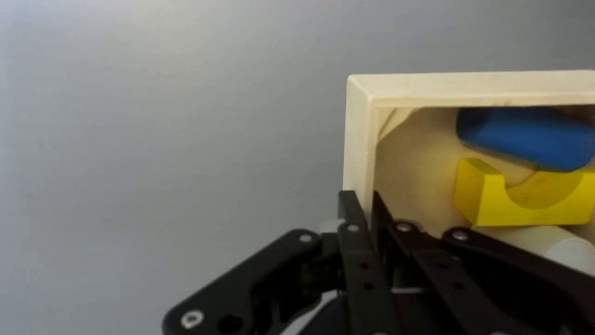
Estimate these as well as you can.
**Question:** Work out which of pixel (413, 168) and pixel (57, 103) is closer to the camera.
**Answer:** pixel (413, 168)

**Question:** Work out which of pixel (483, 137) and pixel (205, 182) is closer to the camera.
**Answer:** pixel (483, 137)

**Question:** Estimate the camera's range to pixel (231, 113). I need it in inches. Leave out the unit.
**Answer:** 13.9

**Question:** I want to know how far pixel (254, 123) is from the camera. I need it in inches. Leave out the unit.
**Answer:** 14.0

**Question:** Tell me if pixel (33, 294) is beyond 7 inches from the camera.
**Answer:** Yep.

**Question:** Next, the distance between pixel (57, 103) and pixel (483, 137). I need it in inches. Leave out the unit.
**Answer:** 15.0

